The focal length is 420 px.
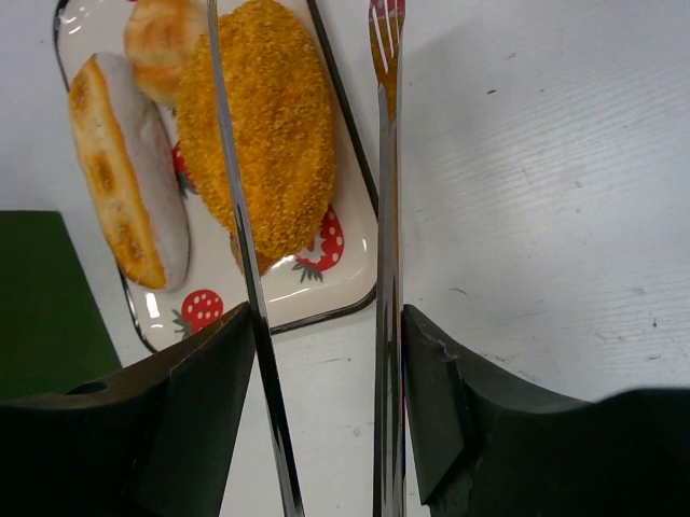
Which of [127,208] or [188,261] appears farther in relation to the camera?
[188,261]

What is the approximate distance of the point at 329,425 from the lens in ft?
1.065

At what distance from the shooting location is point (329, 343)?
0.317 m

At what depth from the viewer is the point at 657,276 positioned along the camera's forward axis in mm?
221

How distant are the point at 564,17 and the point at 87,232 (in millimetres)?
447

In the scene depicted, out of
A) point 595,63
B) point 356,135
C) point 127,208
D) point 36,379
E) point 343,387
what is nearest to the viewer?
point 595,63

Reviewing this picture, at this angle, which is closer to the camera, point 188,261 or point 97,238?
point 188,261

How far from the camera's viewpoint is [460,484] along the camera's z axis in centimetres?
7.2

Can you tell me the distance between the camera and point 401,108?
0.271m

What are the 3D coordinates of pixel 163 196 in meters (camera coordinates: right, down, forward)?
(-0.149, -0.056, 0.345)

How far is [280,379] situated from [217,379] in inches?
9.79

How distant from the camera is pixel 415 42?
26.3 cm

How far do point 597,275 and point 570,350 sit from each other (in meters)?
0.046

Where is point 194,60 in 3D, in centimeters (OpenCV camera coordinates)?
(-9.0, -12.2, 24.9)

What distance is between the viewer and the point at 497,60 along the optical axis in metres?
0.244

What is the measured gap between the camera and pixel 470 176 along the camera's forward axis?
0.847ft

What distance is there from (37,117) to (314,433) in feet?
1.435
